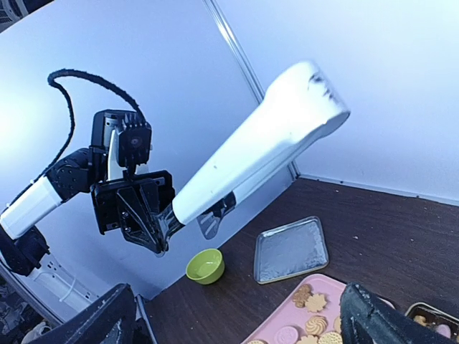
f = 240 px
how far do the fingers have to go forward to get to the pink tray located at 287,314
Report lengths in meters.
0.209
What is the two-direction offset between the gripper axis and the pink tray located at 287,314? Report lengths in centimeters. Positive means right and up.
+10.8, -35.1
